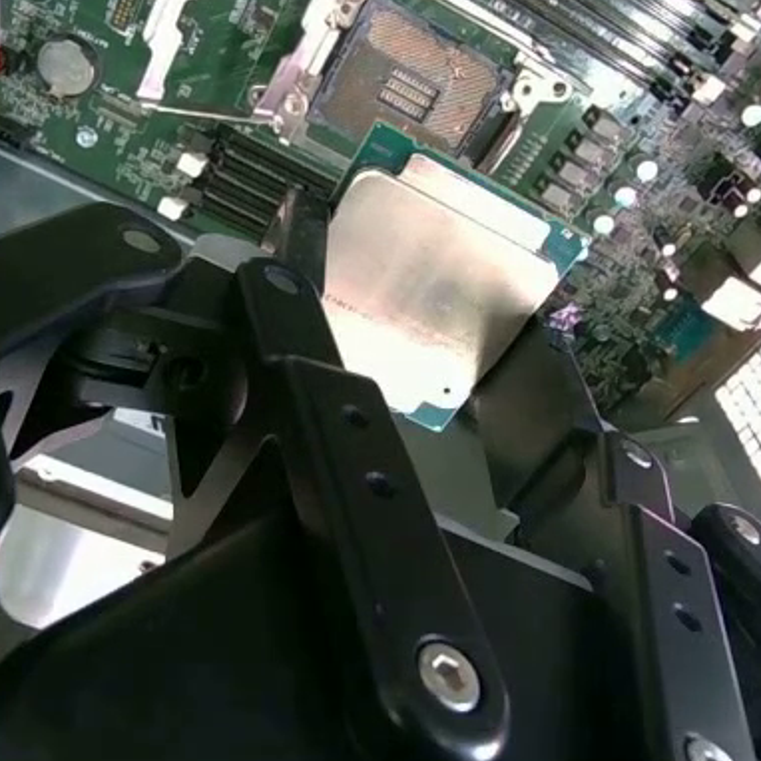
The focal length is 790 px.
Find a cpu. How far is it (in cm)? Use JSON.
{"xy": [437, 295], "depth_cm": 14.8}
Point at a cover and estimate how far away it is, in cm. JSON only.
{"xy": [170, 10], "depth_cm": 22.6}
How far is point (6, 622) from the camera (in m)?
0.063
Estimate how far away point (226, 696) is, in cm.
5.9
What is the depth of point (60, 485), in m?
0.199
